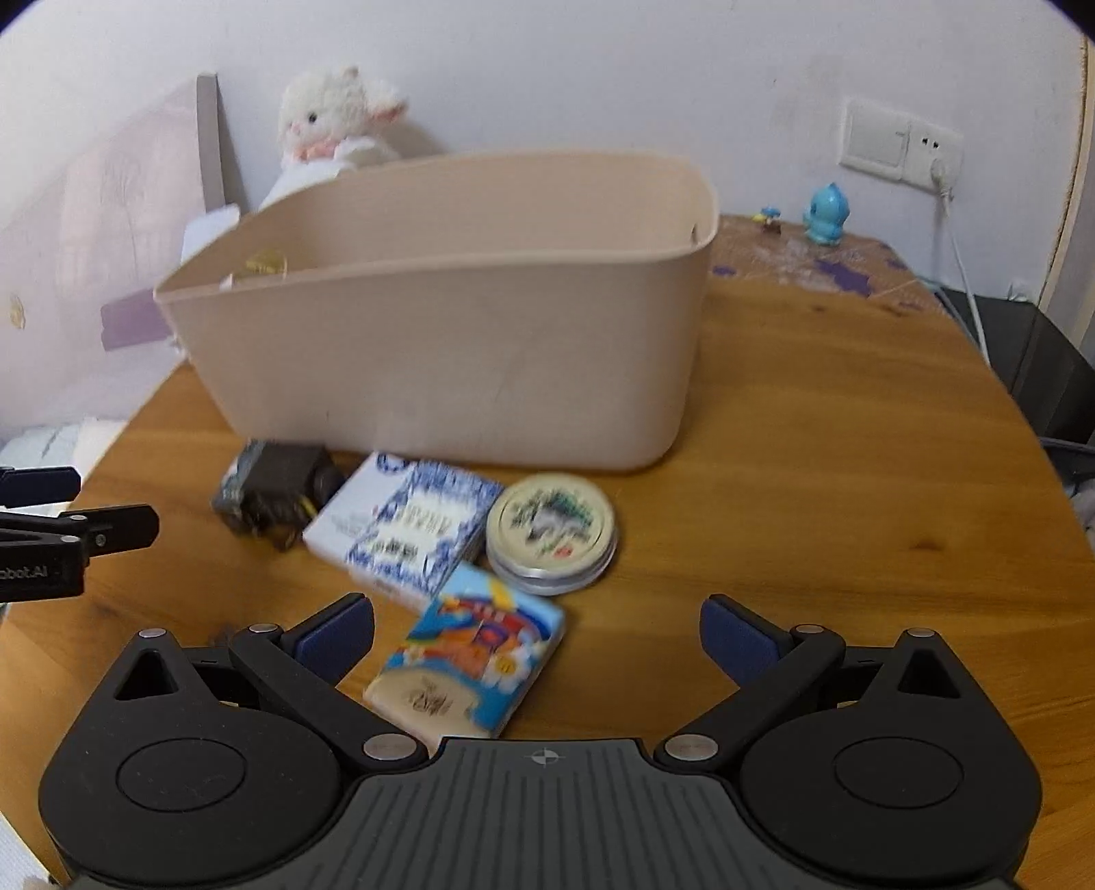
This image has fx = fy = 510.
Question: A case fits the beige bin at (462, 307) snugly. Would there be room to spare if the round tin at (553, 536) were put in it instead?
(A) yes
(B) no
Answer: A

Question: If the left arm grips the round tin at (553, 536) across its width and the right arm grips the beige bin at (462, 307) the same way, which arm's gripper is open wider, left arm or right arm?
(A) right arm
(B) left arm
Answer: A

